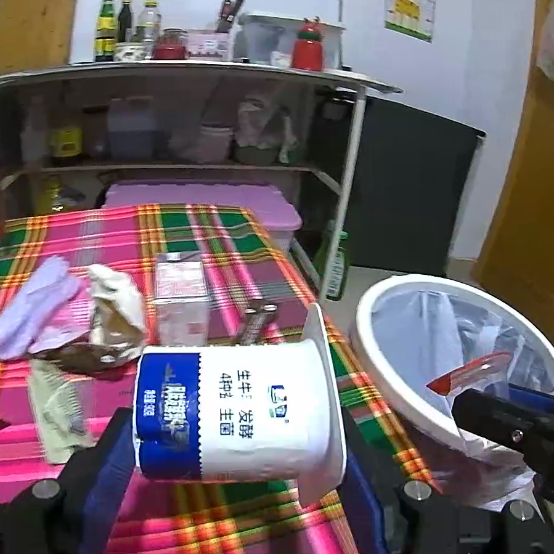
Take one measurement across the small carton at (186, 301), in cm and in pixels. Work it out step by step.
True size: about 3.6 cm
Endpoints: (153, 303), (209, 300)
Size in pixels = sqrt((209 - 153)^2 + (303 - 300)^2) = 56 px
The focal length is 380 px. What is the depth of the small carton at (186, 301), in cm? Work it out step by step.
Depth = focal length * true size / size in pixels = 380 * 3.6 / 56 = 24.4 cm
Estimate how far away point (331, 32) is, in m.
0.86
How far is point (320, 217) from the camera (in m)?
1.25
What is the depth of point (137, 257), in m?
0.38
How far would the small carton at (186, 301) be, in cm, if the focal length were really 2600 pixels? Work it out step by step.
Depth = focal length * true size / size in pixels = 2600 * 3.6 / 56 = 167.1 cm
